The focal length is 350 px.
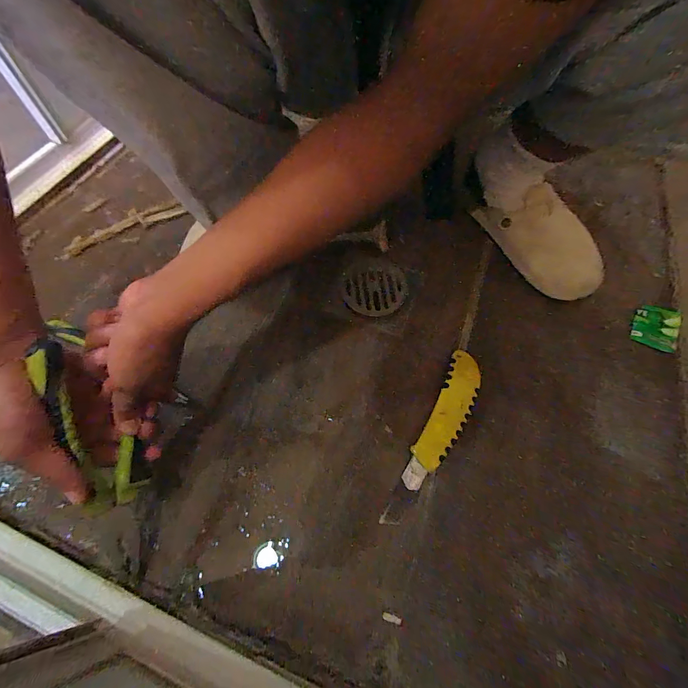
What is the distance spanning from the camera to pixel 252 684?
0.258m

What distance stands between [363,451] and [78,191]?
588mm

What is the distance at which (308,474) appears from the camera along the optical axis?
348mm

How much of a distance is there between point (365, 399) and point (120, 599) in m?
0.262

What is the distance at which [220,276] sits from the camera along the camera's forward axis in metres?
0.259

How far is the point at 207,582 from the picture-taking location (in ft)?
0.952

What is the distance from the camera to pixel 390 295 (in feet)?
1.460

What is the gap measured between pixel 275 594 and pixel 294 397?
0.177 metres

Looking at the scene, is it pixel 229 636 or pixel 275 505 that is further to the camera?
pixel 275 505

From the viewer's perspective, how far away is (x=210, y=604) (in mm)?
282

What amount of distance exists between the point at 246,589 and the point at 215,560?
36 mm

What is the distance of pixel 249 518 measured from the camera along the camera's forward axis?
32.3 cm

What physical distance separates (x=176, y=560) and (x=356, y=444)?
0.186 m

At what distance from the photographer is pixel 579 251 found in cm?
42.0

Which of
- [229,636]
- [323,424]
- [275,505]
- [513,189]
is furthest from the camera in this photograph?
[513,189]

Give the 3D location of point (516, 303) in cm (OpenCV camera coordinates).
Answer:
(22.2, -5.3, 44.7)

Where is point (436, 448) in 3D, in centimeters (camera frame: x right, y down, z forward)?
(8.9, 10.0, 33.3)

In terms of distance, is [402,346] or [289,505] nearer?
[289,505]

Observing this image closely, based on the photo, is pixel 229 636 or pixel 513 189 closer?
pixel 229 636

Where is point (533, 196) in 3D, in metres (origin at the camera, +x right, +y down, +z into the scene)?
(0.234, -0.182, 0.427)

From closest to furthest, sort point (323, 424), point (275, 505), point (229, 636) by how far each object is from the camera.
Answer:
point (229, 636)
point (275, 505)
point (323, 424)

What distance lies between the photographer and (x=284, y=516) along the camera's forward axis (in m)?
0.327

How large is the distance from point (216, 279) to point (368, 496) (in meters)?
0.238
